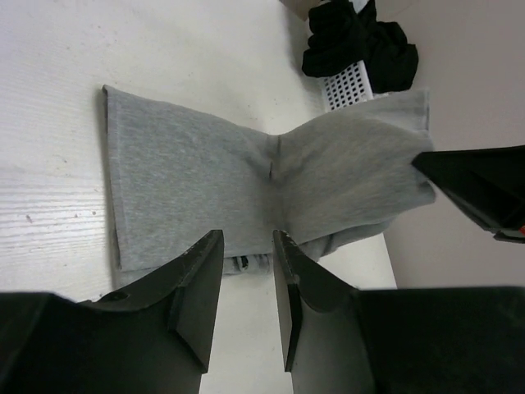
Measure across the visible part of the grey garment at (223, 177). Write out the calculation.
True span ≈ 25.6 cm
Edges: (112, 185), (411, 166)
Span in the image = √((411 - 112)² + (185 - 166)²) = 300 px
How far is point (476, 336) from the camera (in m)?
0.03
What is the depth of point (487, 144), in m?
0.66
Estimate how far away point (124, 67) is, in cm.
30.4
